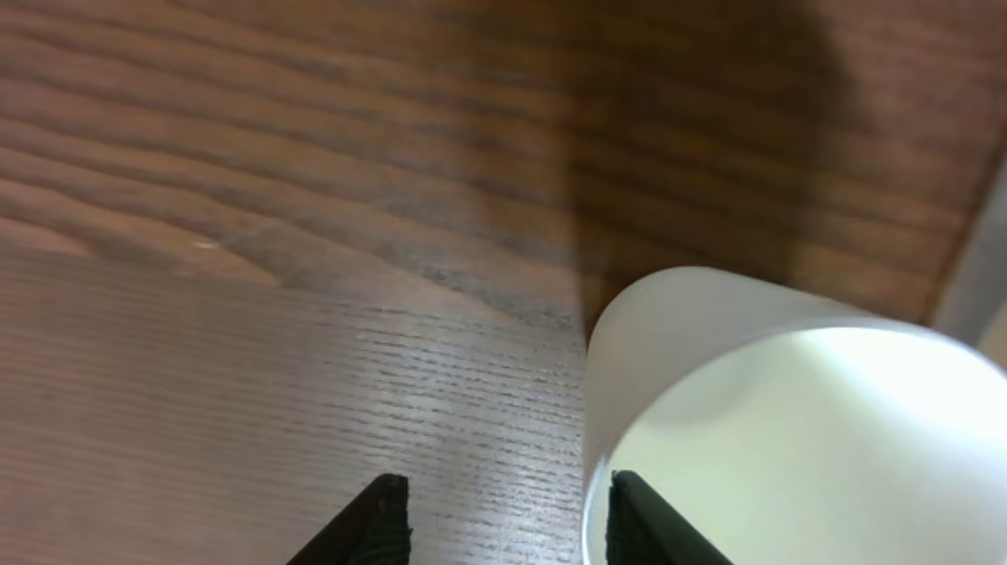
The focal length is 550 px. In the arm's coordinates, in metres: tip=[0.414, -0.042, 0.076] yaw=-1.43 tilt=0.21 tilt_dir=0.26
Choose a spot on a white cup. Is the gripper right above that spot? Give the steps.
White cup: pixel (882, 482)
Spot straight below the gripper: (499, 348)
Offset right in the picture ≈ 0.086 m
Offset up in the picture ≈ -0.011 m
Picture right, in the arm's axes = (cos(yaw), sin(yaw)) = (cos(-1.43), sin(-1.43)) = (0.140, -0.990)
Picture up, in the arm's axes = (-sin(yaw), cos(yaw)) = (0.990, 0.140)
Move = offset right × picture right + offset up × picture up = 0.086 × (0.140, -0.990) + (-0.011) × (0.990, 0.140) = (0.001, -0.087) m
Target = tip + move = (0.414, -0.042) + (0.001, -0.087) = (0.415, -0.129) m
Length of the move = √(0.001² + (-0.087)²) = 0.087 m
Lined up (within 0.02 m)? 0.087 ≥ 0.02, so no
